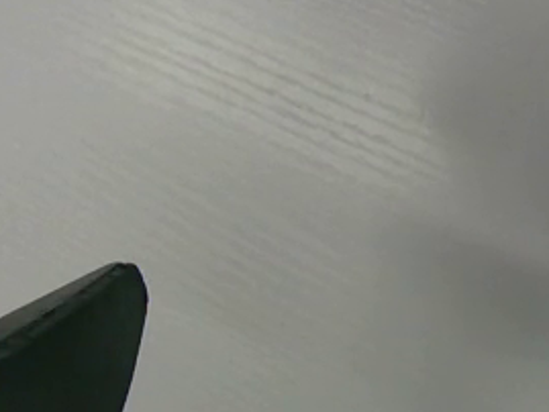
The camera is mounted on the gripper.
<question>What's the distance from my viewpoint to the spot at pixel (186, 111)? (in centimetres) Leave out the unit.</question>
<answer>24.6</answer>
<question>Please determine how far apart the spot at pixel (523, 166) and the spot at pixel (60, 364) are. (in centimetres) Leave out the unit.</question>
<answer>13.2</answer>
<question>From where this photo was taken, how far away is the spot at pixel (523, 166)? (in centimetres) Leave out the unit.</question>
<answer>20.6</answer>
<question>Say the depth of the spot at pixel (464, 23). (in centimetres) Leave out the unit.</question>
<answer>20.2</answer>
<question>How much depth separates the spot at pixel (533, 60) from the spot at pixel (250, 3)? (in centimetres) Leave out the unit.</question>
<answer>3.0</answer>
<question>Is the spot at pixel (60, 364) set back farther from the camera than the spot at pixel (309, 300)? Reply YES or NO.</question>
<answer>NO</answer>
